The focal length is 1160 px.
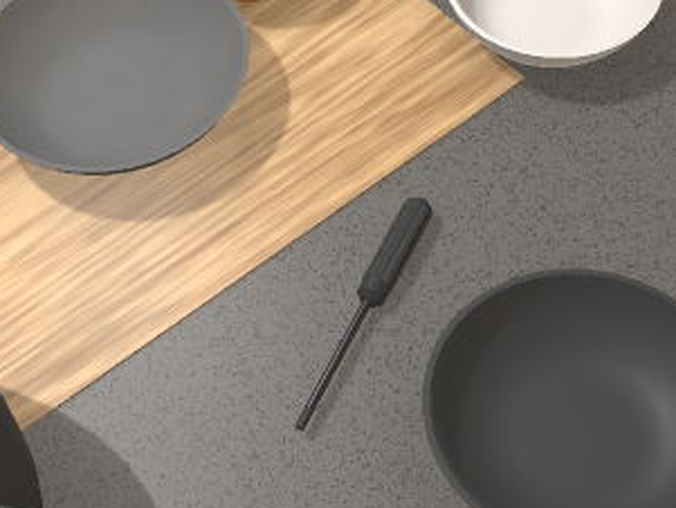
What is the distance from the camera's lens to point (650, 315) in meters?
0.496

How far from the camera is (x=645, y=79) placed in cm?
59.9

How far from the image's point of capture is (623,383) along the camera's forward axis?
500 mm

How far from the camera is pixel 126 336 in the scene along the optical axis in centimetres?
52.0

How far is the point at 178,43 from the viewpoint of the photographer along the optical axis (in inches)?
23.95

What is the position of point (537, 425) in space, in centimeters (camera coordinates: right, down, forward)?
(8.4, 7.3, 48.9)

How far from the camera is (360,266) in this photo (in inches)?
21.28

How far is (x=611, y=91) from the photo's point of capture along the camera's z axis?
59.6cm

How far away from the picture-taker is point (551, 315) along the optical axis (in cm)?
50.5

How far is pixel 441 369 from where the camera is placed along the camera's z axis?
1.576 feet
